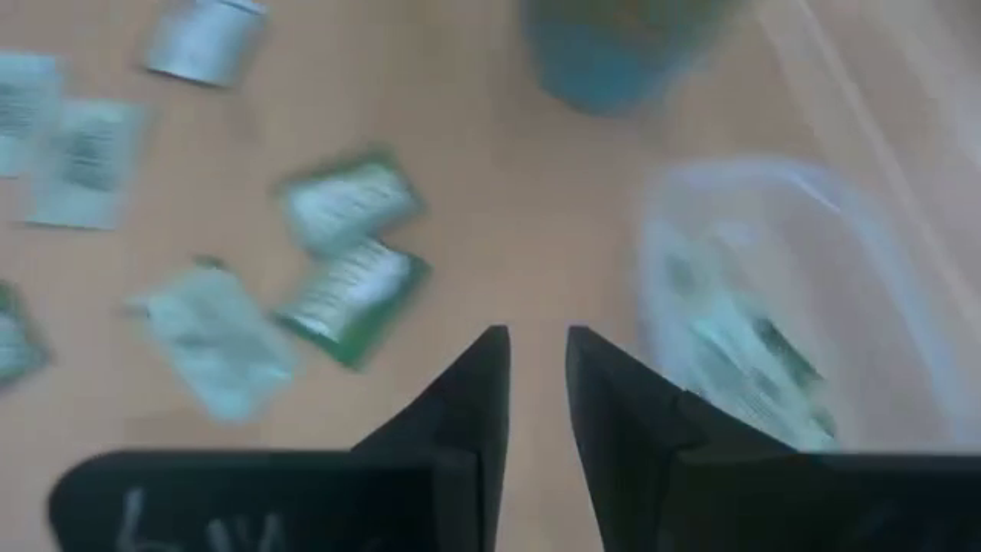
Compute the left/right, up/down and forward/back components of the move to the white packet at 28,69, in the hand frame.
215 mm left, 64 mm up and 139 mm forward to reach the white packet at 28,69.
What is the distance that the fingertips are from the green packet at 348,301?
roughly 110 mm
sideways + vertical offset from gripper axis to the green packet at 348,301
The sideways and vertical offset from the gripper's axis to the green packet at 348,301 is 67 mm left and 23 mm down.
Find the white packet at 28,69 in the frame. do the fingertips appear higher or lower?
In the frame, the fingertips appear lower than the white packet at 28,69.
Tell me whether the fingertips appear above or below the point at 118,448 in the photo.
The fingertips appear above the point at 118,448 in the photo.
